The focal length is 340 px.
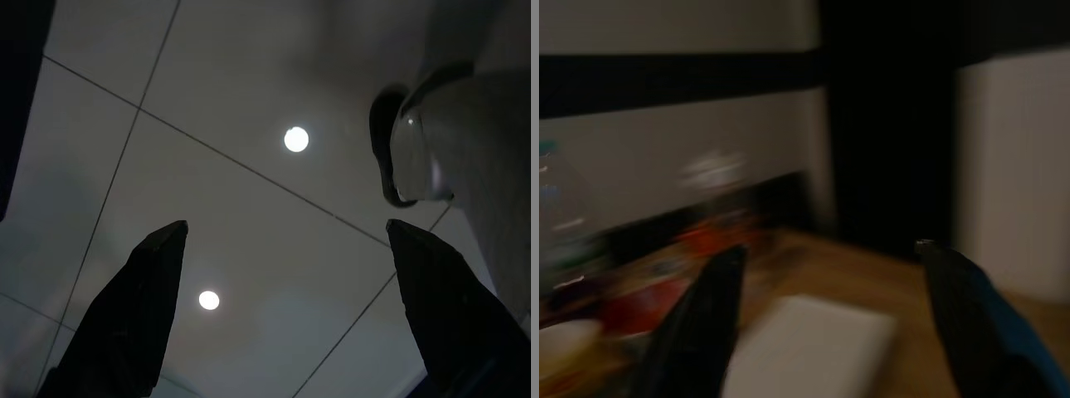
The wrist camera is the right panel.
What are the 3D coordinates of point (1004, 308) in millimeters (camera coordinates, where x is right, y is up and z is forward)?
(43, -25, 73)

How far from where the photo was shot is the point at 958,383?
2.88 inches

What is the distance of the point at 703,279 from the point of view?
0.09m

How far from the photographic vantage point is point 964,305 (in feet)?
0.26

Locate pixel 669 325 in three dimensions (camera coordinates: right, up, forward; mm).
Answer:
(-30, -29, 73)

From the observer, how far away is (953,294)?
0.08 metres

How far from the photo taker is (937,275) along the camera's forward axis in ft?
0.29

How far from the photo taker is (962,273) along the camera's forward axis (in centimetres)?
8.4

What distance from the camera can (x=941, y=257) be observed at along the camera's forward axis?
9.3cm

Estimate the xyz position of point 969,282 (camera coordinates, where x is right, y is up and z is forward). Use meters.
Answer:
(0.040, -0.021, 0.081)

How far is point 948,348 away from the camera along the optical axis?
78mm

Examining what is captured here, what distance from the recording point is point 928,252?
10.0cm
